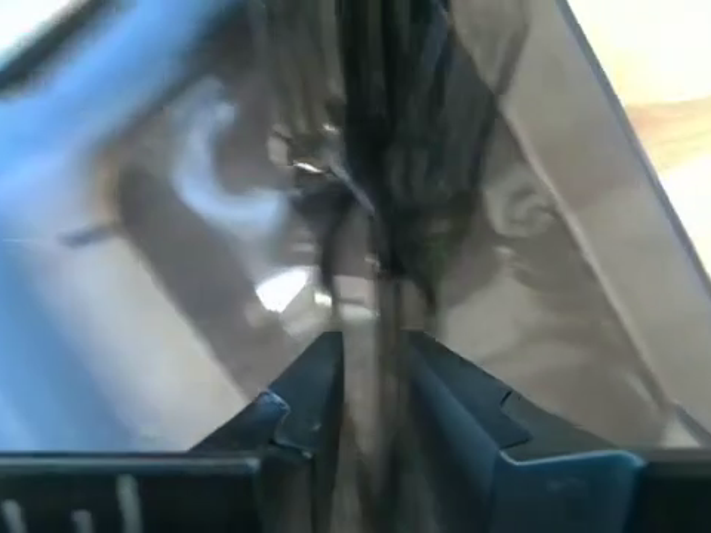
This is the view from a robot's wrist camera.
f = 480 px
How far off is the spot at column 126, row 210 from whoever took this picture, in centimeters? ~15 cm.
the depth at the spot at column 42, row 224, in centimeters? ~16 cm.
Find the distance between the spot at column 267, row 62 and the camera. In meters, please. ~0.13 m.
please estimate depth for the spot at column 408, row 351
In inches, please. ~4 in.
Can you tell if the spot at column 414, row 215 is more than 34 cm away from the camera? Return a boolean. False
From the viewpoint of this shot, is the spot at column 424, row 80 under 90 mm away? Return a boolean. False
